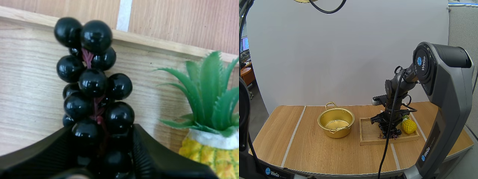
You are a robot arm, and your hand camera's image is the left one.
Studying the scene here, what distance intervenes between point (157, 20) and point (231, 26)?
83mm

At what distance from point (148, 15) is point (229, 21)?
90mm

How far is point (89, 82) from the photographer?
0.103m

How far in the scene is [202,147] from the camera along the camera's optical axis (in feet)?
0.332

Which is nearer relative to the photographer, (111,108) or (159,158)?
(159,158)

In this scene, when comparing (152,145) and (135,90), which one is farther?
(135,90)

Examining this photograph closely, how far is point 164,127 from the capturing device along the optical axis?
147 millimetres

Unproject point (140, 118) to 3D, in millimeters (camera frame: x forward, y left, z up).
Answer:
(145, -21, -28)

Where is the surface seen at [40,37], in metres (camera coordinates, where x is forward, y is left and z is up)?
(0.132, 0.074, 0.050)

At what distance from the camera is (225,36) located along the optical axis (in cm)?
15.6

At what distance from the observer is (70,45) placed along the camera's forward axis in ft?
0.365

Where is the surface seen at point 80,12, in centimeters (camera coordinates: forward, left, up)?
(14.3, 4.0, 7.8)

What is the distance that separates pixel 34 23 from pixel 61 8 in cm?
3.6

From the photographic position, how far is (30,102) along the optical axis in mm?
134

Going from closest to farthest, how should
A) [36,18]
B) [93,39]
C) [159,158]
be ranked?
[159,158] → [93,39] → [36,18]

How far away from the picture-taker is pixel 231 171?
0.092m

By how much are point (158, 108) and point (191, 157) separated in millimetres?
54

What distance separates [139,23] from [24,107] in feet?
0.458

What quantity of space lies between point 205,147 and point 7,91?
0.171m

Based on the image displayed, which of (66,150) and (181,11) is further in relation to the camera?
(181,11)

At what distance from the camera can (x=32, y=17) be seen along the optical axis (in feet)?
0.384

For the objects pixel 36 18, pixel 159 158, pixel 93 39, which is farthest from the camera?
pixel 36 18

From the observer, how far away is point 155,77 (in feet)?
0.473
